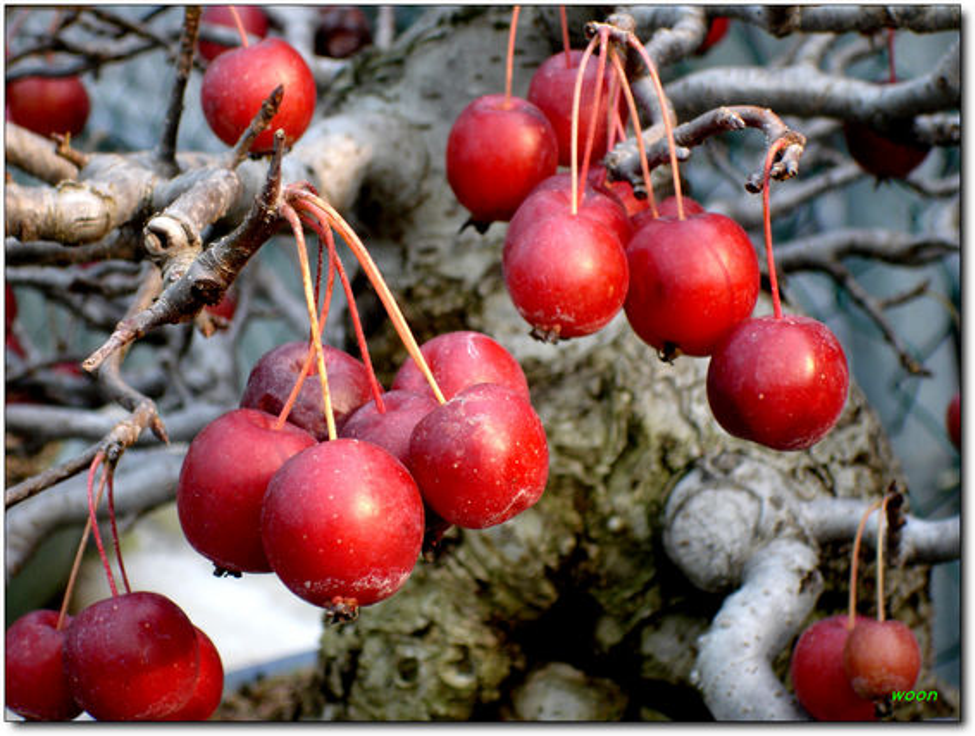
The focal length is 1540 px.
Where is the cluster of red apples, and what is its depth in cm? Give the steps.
Position in the image: (636, 250)
Opposite edges: (478, 99), (825, 433)
Apparent size = sqrt((825 - 478)^2 + (433 - 99)^2) = 482 px
True size ≈ 7.2 cm
Distance from the camera = focal length * true size / apparent size = 1540 * 7.2 / 482 = 23.0 cm
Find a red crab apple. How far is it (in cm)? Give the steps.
Position in the image: (343, 524)
Opposite edges: (340, 609), (347, 440)
Apparent size = sqrt((347 - 340)^2 + (609 - 440)^2) = 169 px
True size ≈ 2.1 cm
Distance from the camera = focal length * true size / apparent size = 1540 * 2.1 / 169 = 19.1 cm
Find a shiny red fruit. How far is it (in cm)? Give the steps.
Position in the image: (233, 485)
Opposite edges: (211, 559), (255, 411)
Apparent size = sqrt((255 - 211)^2 + (559 - 411)^2) = 154 px
True size ≈ 2.1 cm
Distance from the camera = focal length * true size / apparent size = 1540 * 2.1 / 154 = 21.0 cm
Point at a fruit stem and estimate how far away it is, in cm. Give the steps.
Position in the image: (312, 314)
Opposite edges: (290, 205), (335, 438)
Apparent size = sqrt((335 - 290)^2 + (438 - 205)^2) = 237 px
True size ≈ 3.0 cm
Distance from the camera = focal length * true size / apparent size = 1540 * 3.0 / 237 = 19.5 cm
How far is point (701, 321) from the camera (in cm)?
23.1
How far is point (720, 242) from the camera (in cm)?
22.9
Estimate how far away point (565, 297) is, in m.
0.23
